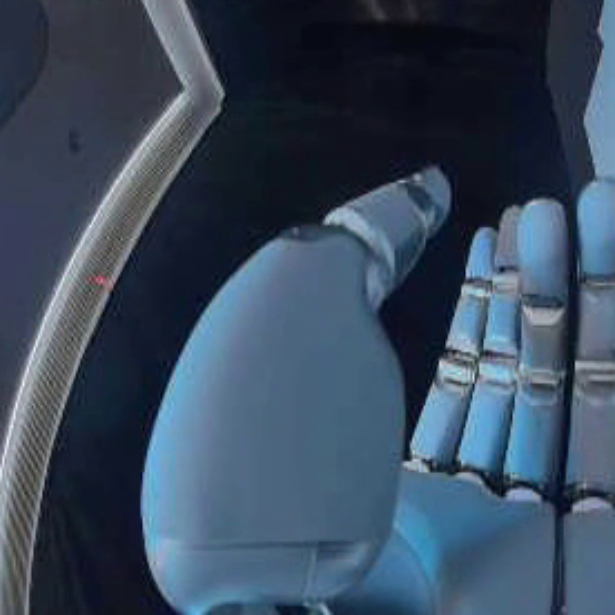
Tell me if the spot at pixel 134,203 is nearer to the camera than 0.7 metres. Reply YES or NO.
NO

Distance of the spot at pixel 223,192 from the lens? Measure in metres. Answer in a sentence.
Relative to the camera, the spot at pixel 223,192 sits at a depth of 1.330 metres.

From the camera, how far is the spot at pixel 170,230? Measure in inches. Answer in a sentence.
Measured from the camera, the spot at pixel 170,230 is 55.3 inches away.

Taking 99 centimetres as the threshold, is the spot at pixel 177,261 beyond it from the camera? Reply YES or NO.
YES

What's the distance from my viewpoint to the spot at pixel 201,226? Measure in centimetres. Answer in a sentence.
From the viewpoint of this photo, the spot at pixel 201,226 is 130.6 centimetres away.

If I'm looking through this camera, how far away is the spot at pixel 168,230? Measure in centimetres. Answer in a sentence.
The camera is separated from the spot at pixel 168,230 by 141.5 centimetres.

